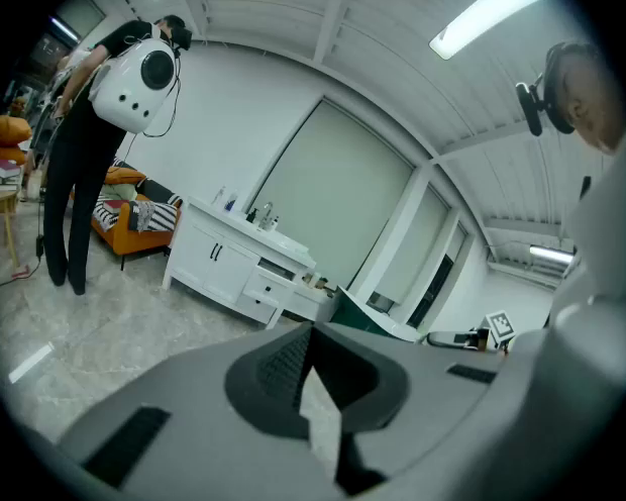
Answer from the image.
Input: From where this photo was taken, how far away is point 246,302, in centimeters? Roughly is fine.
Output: ~108 cm.
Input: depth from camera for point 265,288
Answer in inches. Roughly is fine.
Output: ~37 in.
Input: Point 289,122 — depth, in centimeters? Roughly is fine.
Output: ~130 cm.
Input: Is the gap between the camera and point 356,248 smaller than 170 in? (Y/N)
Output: Y.
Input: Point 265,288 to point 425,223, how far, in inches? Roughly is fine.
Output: ~96 in.
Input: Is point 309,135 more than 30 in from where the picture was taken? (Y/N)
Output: Y.
